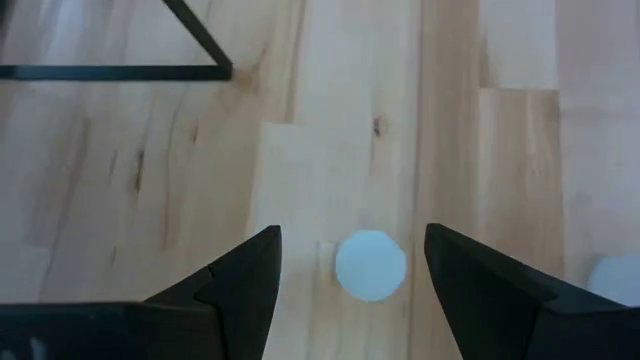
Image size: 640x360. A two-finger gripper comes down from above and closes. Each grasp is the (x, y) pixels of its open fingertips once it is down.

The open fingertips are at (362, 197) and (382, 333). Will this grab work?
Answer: Yes

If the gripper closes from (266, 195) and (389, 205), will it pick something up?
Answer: No

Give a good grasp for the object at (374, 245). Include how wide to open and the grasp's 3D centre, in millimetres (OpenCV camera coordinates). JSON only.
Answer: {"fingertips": [[320, 253], [421, 272]], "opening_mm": 48, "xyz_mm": [22, 37, 151]}

